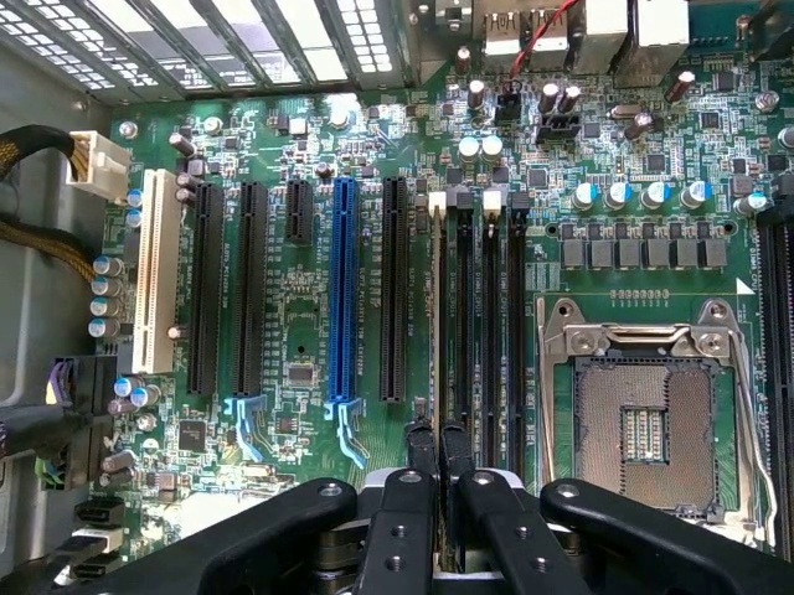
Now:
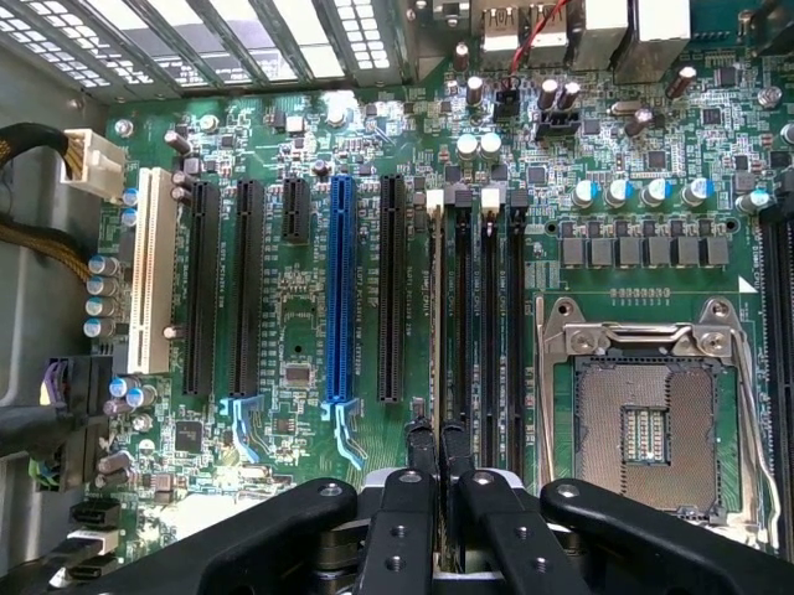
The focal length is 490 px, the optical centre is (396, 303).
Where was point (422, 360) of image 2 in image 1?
[423, 360]
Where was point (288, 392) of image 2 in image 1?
[291, 392]
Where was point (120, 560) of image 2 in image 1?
[124, 559]
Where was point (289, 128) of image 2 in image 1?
[293, 130]
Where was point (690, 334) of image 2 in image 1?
[688, 334]
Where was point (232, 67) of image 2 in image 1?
[236, 70]
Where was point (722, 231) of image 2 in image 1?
[720, 233]
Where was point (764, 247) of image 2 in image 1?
[762, 249]
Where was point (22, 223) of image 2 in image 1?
[29, 224]
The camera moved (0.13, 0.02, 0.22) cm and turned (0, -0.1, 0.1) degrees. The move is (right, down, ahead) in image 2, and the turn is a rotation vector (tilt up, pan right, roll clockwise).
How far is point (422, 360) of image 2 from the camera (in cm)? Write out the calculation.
Match in image 1: (423, 360)
Lens distortion: small
Without the rotation = (423, 360) rotated by (0, 0.1, -0.1) degrees = (424, 360)
Parallax in x = 424 - 422 = 2 px, too small to triangulate
Depth by eye ≈ 19.5 cm
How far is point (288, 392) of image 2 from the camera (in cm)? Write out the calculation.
Match in image 1: (291, 392)
Lens distortion: small
Without the rotation = (291, 392) rotated by (0, 0.1, -0.1) degrees = (292, 392)
Parallax in x = 292 - 288 = 4 px, too small to triangulate
Depth by eye ≈ 20.2 cm
